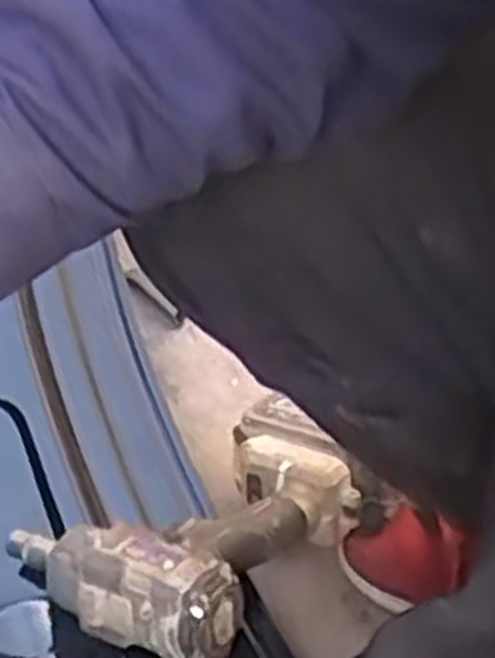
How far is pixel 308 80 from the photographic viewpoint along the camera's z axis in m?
0.408

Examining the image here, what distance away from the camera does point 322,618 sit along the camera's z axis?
0.772 meters

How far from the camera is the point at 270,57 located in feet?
1.303

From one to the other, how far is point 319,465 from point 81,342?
0.666 ft

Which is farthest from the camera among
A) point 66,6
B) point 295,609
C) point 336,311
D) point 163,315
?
point 163,315

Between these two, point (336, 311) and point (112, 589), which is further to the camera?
point (112, 589)

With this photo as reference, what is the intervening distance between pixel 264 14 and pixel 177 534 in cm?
37.6

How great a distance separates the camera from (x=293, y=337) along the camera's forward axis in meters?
0.503

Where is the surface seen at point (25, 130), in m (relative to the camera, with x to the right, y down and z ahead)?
(-0.074, -0.066, 0.366)

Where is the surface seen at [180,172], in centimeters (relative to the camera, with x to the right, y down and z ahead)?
(-2.5, -5.7, 40.2)

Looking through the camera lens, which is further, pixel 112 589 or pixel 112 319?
pixel 112 319

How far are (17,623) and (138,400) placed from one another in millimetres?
204

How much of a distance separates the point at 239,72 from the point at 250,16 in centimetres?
1.9

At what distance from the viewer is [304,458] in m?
0.745

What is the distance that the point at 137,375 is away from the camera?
840 millimetres

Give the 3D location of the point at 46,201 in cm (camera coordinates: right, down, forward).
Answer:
(-7.0, -4.4, 37.9)

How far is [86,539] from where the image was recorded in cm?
65.3

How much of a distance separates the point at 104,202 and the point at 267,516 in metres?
0.354

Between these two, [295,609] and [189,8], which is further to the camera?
[295,609]

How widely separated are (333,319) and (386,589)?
1.078 ft

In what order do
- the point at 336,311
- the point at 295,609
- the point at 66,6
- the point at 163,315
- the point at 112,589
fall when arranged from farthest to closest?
1. the point at 163,315
2. the point at 295,609
3. the point at 112,589
4. the point at 336,311
5. the point at 66,6

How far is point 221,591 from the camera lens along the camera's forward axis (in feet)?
2.036

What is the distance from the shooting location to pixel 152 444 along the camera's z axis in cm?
84.9
